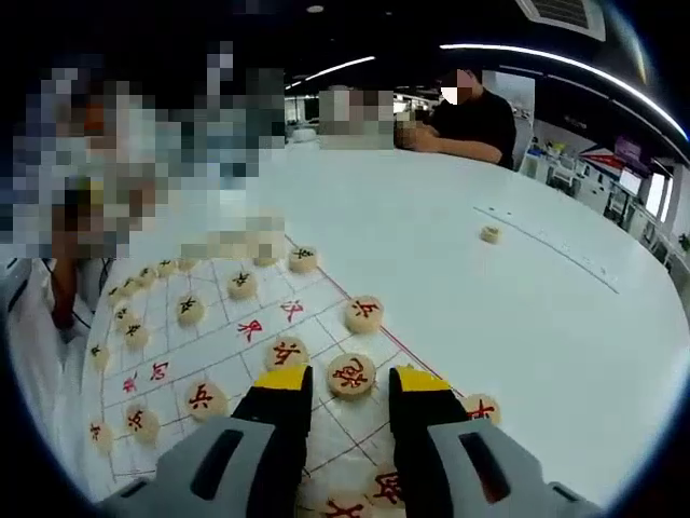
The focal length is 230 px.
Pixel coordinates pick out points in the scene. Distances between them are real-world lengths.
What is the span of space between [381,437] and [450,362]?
0.212 feet

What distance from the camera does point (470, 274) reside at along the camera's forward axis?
0.638ft

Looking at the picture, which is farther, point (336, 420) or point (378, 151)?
point (378, 151)

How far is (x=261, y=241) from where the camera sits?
253mm

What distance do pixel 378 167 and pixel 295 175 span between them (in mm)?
207

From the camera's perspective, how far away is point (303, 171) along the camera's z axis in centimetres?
53.6

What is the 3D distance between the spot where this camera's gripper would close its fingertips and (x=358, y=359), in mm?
11

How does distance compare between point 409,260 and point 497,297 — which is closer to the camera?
point 497,297

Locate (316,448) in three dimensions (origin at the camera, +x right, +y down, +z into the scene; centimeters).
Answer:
(-1.7, 9.6, 8.6)

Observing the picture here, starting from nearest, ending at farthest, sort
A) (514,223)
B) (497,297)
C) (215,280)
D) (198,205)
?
(497,297)
(215,280)
(514,223)
(198,205)

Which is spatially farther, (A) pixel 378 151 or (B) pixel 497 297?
(A) pixel 378 151

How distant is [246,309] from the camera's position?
0.547 ft

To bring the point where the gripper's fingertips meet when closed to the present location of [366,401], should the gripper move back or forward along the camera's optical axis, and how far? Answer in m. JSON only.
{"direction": "back", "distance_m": 0.019}

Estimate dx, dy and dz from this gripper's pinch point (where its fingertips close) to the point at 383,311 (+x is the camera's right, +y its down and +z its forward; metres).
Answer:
(0.012, -0.021, 0.023)

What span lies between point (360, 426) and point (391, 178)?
0.446 metres

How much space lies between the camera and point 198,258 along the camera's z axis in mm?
221

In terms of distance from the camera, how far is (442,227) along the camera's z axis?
27.2 centimetres

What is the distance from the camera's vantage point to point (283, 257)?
0.736 feet

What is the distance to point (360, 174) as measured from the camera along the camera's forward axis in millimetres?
486

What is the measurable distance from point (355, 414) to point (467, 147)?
3.124 ft

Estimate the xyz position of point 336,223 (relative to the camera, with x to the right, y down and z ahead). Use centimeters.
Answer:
(-1.6, -4.6, 28.1)

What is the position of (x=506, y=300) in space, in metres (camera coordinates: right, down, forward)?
(0.137, 0.035, 0.163)

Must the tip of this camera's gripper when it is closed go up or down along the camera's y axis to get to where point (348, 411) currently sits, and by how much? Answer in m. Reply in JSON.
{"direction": "down", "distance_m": 0.026}

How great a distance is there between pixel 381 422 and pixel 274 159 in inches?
32.86

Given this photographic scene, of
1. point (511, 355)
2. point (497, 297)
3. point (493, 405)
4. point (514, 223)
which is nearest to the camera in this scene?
point (493, 405)

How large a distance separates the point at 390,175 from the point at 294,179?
21.2 centimetres

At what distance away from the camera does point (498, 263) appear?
20.6 centimetres
